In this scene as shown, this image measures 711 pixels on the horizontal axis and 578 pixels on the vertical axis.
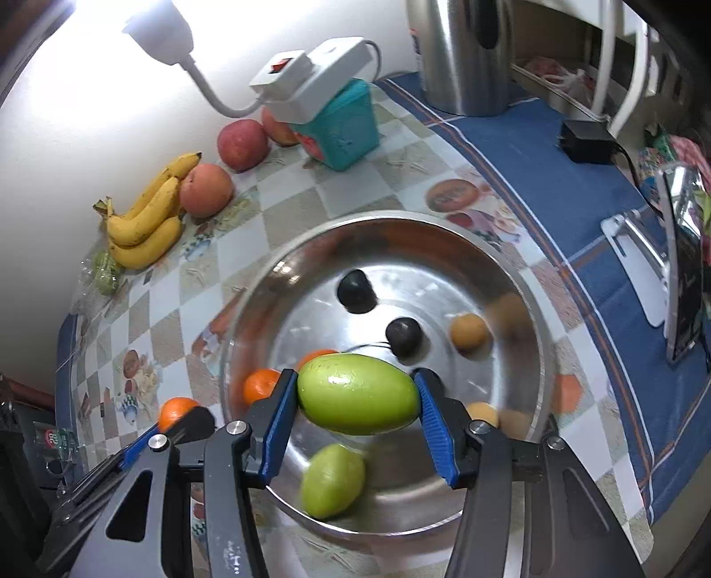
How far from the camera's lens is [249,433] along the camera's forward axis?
2.84 inches

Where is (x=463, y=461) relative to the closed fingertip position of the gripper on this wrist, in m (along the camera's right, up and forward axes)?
(0.030, -0.008, -0.066)

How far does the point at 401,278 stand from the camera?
21.0 cm

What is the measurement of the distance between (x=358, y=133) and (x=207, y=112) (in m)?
0.253

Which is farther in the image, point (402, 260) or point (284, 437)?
point (402, 260)

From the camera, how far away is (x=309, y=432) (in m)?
0.191

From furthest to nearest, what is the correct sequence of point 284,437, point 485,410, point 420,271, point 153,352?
point 153,352 → point 420,271 → point 485,410 → point 284,437

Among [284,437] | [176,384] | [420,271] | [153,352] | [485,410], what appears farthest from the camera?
[153,352]

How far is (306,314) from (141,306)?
0.904 feet

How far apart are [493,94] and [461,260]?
25.4 centimetres

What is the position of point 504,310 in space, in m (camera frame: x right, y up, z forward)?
(0.100, -0.003, 0.162)

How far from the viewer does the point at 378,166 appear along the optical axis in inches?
10.30

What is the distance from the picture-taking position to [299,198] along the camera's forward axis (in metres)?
0.274

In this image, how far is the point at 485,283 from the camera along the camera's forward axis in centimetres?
17.1

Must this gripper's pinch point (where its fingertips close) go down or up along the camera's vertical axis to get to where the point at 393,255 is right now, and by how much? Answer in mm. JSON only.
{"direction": "up", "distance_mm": 76}

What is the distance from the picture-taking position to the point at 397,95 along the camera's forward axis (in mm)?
308

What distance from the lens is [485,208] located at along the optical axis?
21.1cm

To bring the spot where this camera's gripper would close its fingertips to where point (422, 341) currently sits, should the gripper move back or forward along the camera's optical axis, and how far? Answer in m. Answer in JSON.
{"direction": "forward", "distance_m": 0.063}

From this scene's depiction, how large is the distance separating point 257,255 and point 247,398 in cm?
14.3

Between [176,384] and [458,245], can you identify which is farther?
[176,384]

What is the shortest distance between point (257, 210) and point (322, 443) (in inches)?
9.94

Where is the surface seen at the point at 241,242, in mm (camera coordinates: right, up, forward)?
(-124, 69, 276)

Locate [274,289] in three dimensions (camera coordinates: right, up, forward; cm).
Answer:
(-6.6, 1.3, 21.9)

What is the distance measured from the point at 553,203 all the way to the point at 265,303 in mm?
281

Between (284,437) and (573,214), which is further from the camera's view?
(573,214)

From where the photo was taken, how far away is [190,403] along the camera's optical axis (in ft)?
0.430

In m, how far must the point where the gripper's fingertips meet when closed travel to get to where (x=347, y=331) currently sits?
0.084
